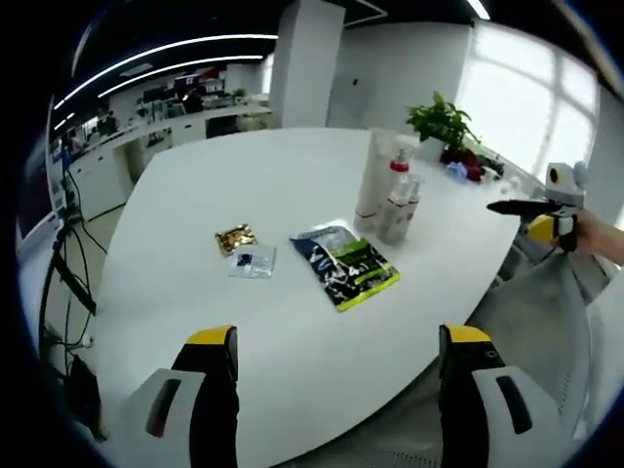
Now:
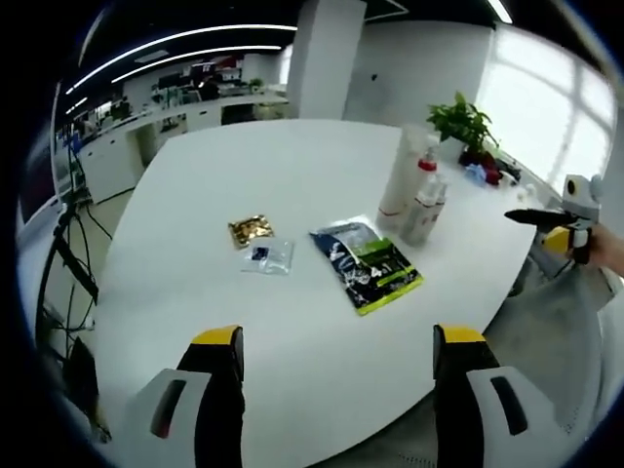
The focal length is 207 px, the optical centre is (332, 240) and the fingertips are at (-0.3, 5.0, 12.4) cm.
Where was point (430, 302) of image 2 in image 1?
[409, 297]
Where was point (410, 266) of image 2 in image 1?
[387, 264]
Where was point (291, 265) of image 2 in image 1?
[273, 269]
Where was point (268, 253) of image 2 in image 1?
[252, 259]
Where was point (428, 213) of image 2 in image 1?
[402, 212]
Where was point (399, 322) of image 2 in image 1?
[378, 316]
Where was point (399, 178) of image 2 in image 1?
[372, 181]
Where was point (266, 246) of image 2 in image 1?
[250, 252]
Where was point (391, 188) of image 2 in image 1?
[365, 191]
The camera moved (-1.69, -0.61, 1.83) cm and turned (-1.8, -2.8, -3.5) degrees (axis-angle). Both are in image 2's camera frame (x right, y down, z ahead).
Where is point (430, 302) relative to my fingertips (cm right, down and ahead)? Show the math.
Same point in image 1: (409, 297)
Lens distortion: too large to triangulate
Depth by eye ≈ 25.6 cm
Right of the camera ≈ 13.6 cm
Down from the camera ≈ 8.7 cm
Offset = (right, down, depth) − fingertips = (13.6, 8.7, 25.6) − (-0.3, 5.0, 12.4) = (13.9, 3.7, 13.2) cm
If I closed now, would that point be between the fingertips? no
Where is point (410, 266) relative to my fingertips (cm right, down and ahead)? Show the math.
Same point in image 1: (387, 264)
Lens distortion: too large to triangulate
Depth by eye ≈ 29.4 cm
Right of the camera ≈ 11.8 cm
Down from the camera ≈ 4.0 cm
Offset = (right, down, depth) − fingertips = (11.8, 4.0, 29.4) − (-0.3, 5.0, 12.4) = (12.1, -1.0, 17.0) cm
If I closed now, would that point be between the fingertips? no
